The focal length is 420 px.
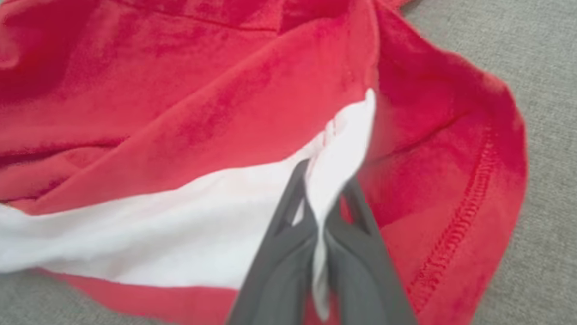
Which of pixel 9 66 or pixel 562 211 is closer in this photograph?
pixel 562 211

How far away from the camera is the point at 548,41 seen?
7.27 inches

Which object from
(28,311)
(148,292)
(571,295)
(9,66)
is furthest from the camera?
(9,66)

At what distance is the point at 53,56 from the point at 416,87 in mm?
161

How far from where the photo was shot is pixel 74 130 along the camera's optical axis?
19.0 cm

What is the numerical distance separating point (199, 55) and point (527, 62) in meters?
0.15

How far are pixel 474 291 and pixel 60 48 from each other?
0.647ft

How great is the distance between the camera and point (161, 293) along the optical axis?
0.465ft

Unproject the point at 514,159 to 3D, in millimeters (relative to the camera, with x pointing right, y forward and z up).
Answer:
(81, 142, 1)

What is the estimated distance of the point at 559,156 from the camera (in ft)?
0.48

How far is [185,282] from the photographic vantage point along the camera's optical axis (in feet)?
0.44

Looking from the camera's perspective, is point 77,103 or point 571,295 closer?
point 571,295

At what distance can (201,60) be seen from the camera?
18.6 centimetres

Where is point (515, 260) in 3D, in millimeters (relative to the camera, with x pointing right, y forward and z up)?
(74, 128, -32)

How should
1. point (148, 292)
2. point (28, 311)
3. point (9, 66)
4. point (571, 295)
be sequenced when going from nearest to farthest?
point (571, 295), point (148, 292), point (28, 311), point (9, 66)

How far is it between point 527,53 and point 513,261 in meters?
0.11

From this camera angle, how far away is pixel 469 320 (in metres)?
0.12

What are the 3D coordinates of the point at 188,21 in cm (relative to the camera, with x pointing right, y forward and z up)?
(-4.2, 18.7, 6.1)

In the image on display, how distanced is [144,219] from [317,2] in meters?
0.09

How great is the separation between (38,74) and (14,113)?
2.0 centimetres

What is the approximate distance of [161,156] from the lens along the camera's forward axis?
15.1 centimetres

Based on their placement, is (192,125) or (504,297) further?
(192,125)

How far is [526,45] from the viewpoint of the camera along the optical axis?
18.5 centimetres
